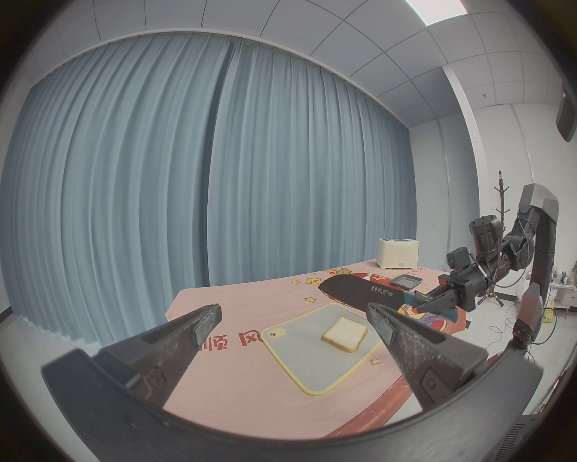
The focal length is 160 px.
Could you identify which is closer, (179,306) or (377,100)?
(179,306)

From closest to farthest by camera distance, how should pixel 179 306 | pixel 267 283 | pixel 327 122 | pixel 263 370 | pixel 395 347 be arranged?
pixel 395 347 < pixel 263 370 < pixel 179 306 < pixel 267 283 < pixel 327 122

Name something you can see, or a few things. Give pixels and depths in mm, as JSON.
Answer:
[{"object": "black knife", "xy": [366, 291], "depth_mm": 247}, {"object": "small dark tray", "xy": [406, 281], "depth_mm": 557}, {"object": "grey cutting board", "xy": [300, 355], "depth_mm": 251}, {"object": "cream toaster", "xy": [397, 253], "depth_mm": 746}]

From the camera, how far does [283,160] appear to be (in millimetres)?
1189

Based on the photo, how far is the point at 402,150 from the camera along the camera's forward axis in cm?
209.7

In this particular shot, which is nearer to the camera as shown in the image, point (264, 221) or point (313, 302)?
point (313, 302)

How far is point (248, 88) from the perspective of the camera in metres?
0.971

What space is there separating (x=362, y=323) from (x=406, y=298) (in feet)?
0.584

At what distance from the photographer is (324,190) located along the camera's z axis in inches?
54.13

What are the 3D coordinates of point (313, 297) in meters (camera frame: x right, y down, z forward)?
(0.085, 0.228, 0.505)

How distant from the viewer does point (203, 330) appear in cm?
7.4

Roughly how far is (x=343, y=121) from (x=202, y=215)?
65.86 inches

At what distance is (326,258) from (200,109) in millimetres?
1595

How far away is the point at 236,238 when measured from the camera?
105.2 cm

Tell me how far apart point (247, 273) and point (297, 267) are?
423mm

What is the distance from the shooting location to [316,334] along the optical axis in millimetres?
313

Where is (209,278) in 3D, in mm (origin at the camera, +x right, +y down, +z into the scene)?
(-520, 313, 937)

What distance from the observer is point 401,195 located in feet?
6.728
